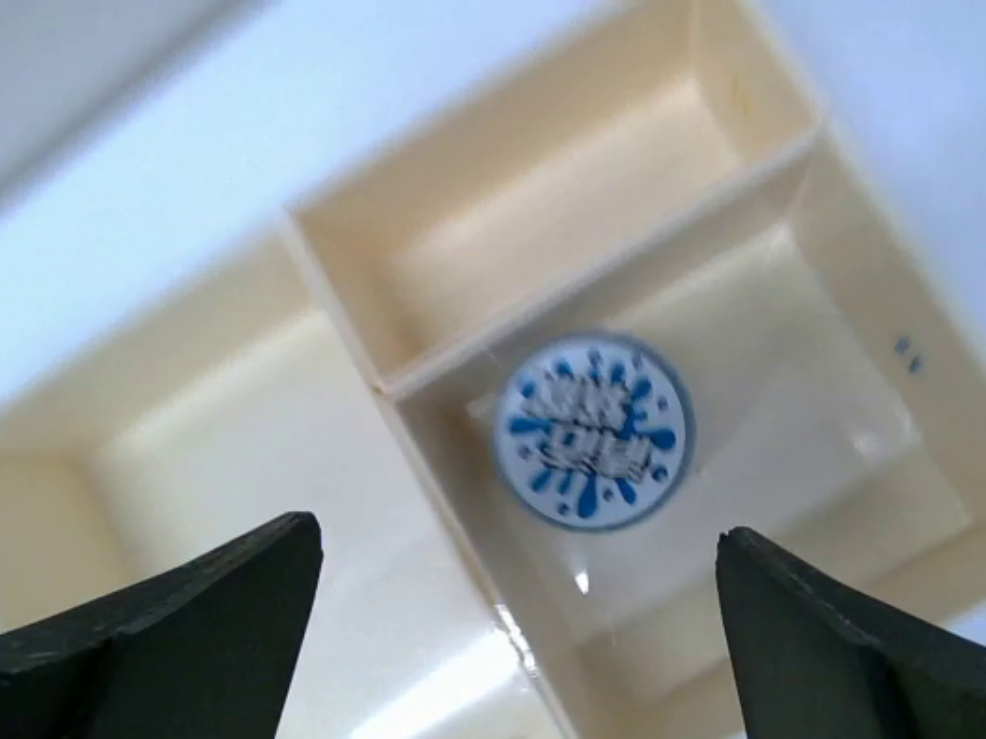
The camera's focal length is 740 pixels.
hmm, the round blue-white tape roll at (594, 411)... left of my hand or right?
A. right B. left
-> A
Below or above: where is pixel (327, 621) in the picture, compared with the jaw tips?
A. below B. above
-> A
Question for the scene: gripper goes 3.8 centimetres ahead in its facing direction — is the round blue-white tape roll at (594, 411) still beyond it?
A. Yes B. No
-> A
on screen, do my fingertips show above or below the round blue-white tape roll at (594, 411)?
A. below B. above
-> A
